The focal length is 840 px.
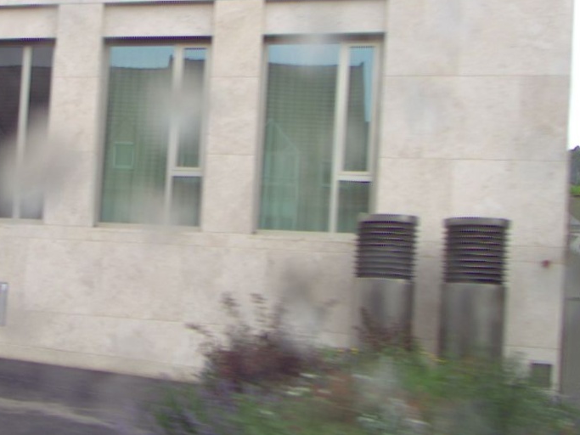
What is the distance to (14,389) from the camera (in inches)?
393

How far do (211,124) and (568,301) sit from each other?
6.03 meters

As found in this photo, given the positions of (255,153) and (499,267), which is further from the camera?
(255,153)

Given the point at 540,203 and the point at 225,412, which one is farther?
the point at 540,203

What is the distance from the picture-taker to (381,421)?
4971 mm

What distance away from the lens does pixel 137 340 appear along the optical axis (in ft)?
45.2

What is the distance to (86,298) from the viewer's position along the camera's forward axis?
1388 cm

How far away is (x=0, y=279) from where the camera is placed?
550 inches

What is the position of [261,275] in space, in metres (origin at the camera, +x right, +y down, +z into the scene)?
(-0.48, 0.91, 13.85)

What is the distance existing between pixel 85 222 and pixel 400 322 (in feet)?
17.7

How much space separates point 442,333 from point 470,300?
1193 millimetres

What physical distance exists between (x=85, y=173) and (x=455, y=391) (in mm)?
9598

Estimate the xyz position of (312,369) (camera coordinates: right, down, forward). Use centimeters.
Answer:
(15, 106, 618)

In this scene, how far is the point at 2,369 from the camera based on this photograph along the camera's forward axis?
39.1 feet

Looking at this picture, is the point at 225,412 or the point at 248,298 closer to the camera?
the point at 225,412

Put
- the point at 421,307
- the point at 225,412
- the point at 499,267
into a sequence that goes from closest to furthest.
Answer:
the point at 225,412 → the point at 499,267 → the point at 421,307

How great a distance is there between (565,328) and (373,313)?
10.0ft

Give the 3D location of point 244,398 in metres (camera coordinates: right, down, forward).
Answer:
(-0.37, 1.38, 6.71)

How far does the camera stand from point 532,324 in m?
13.6

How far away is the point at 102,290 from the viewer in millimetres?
13894

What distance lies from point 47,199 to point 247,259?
12.2 feet

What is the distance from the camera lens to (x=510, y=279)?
13.7m

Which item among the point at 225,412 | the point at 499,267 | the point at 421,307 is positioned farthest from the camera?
the point at 421,307
